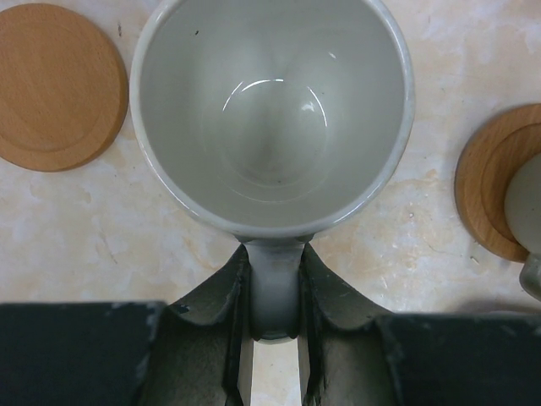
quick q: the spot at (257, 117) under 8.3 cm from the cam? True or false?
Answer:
False.
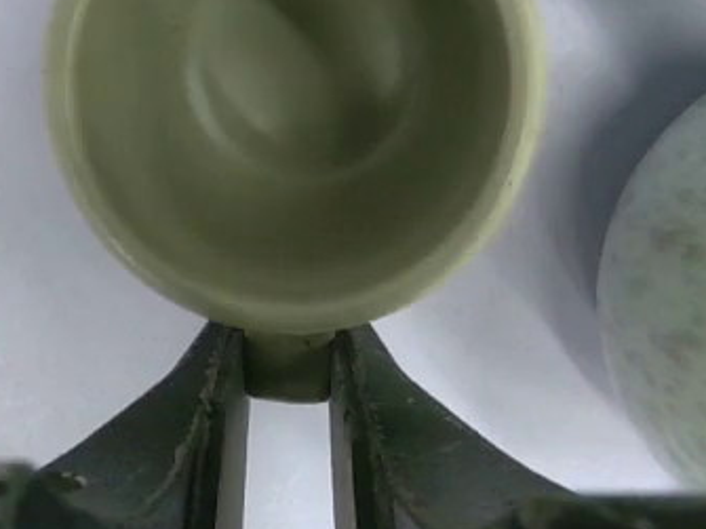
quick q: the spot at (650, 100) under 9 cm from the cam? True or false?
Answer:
False.
